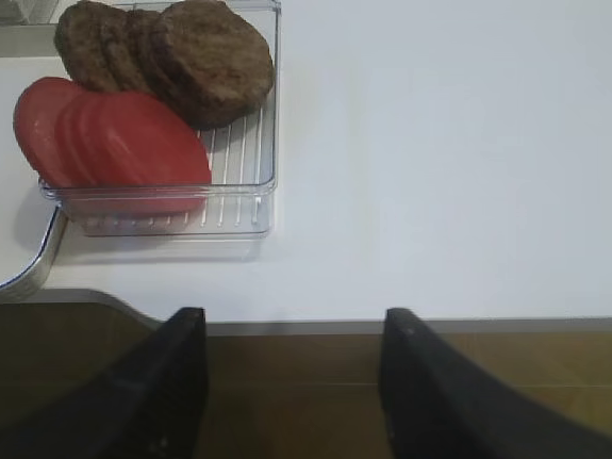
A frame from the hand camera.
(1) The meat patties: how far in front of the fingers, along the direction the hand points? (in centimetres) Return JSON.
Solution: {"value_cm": 27.2}
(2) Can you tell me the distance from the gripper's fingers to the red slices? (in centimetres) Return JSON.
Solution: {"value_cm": 21.3}
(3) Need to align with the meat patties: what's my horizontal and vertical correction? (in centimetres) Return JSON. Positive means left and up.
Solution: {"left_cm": 5.3, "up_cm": 4.9}
